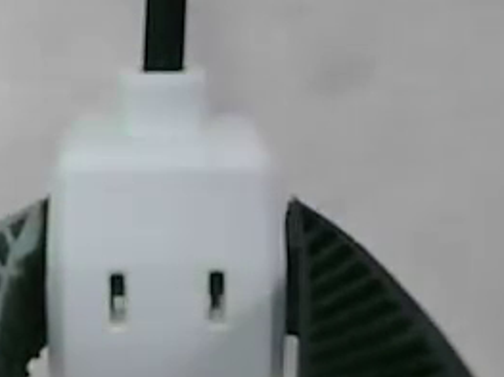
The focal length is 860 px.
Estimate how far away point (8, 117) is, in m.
0.15
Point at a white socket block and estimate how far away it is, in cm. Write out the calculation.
Pixel: (167, 203)
Opposite edges: (48, 289), (282, 289)
Span in pixels = 282 - 48 = 234 px
Physical span ≈ 3.0 cm
Distance from the camera = focal length × physical span / span in pixels = 860 × 3.0 / 234 = 11.0 cm
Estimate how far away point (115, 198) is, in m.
0.11
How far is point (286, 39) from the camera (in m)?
0.14
